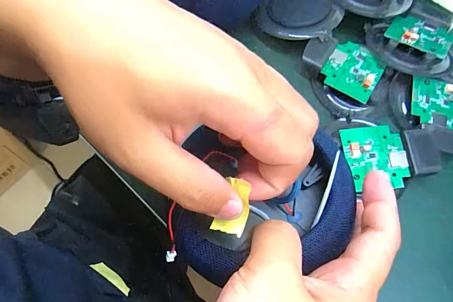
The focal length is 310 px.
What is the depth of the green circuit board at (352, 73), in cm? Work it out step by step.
Opposite edges: (328, 57), (377, 83)
Physical span ≈ 5.6 cm
Span in pixels = √((377 − 328)² + (83 − 57)²) = 55 px
Distance from the camera = focal length × physical span ÷ span in pixels = 310 × 5.6 ÷ 55 = 31.6 cm
